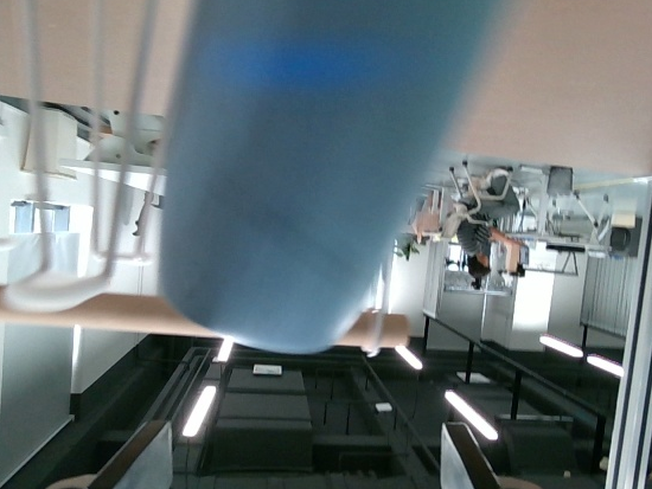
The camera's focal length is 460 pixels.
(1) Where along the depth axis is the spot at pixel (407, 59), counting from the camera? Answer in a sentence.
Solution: In camera coordinates, the spot at pixel (407, 59) has a depth of 0.11 meters.
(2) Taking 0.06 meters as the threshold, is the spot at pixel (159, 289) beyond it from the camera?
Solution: Yes
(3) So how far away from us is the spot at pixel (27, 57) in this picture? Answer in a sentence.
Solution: Seen from the camera, the spot at pixel (27, 57) lies at a depth of 0.39 meters.
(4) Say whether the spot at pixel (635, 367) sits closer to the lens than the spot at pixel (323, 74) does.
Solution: No
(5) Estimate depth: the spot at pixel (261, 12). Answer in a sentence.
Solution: The estimated depth of the spot at pixel (261, 12) from the camera is 0.11 meters.
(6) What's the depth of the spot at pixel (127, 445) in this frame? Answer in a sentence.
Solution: Relative to the camera, the spot at pixel (127, 445) sits at a depth of 0.13 meters.
